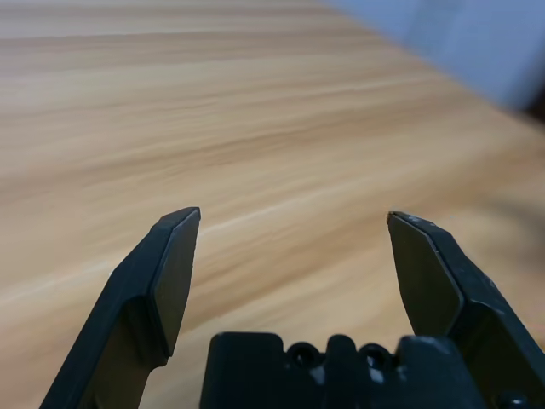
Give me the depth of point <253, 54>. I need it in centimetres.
63.7 centimetres
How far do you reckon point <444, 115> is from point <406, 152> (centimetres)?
16.8 centimetres
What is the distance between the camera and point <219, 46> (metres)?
0.638 metres
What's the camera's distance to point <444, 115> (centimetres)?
57.6 centimetres
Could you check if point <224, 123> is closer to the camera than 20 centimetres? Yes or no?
no
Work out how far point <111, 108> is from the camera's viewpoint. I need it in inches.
17.4 inches
